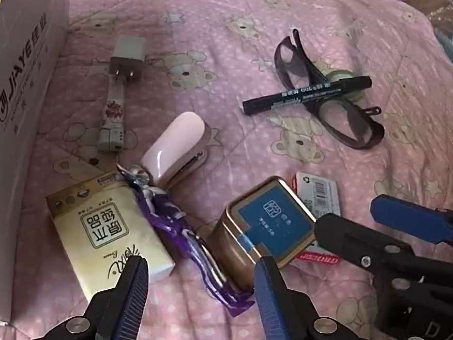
Set the gripper width for the pink stapler at [177, 153]: how wide is it in m?

0.052 meters

What's the distance from my viewpoint to the black marker at [347, 85] in m?

0.274 meters

Give me the direct distance from the black marker at [347, 85] to the pink stapler at [177, 153]. (Unit: m)

0.185 meters

